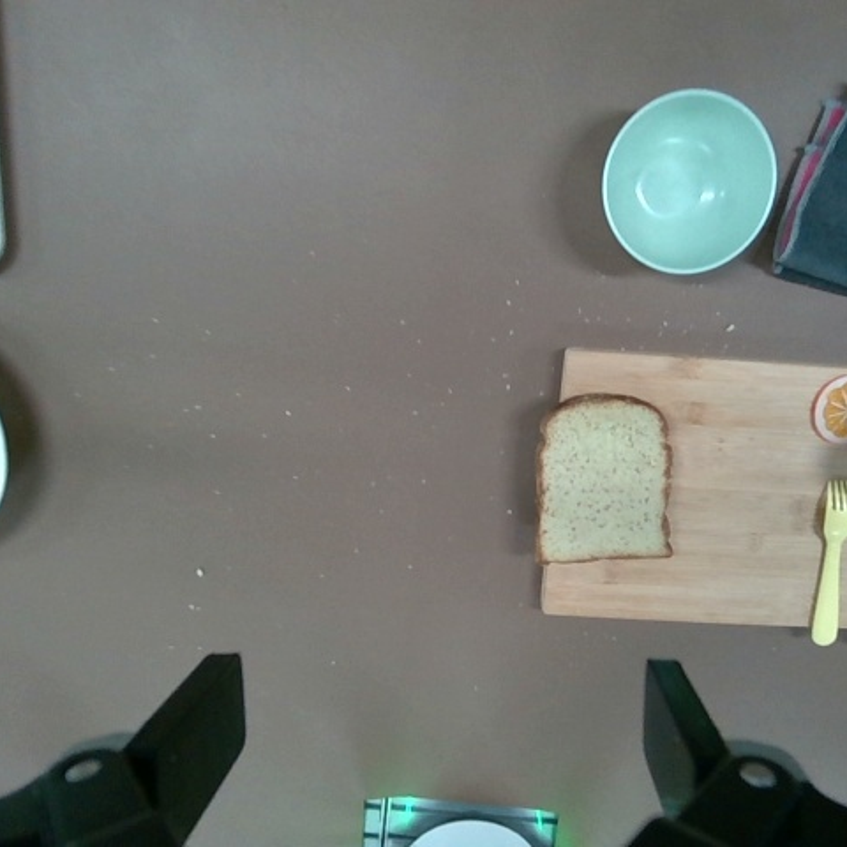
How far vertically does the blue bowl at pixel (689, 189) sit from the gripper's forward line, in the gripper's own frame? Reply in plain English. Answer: Just 19.4cm up.
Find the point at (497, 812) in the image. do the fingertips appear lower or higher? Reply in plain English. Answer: In the image, the fingertips appear higher than the point at (497, 812).
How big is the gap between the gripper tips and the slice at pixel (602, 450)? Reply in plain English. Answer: 39.4cm in a straight line.
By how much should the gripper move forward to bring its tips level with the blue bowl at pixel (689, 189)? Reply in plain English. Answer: About 36.1cm, forward only.
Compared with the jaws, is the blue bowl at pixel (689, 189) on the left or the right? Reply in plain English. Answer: Pretty sure it's right.
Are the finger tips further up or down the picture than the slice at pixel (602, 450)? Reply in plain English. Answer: In the picture, the finger tips appear further down.
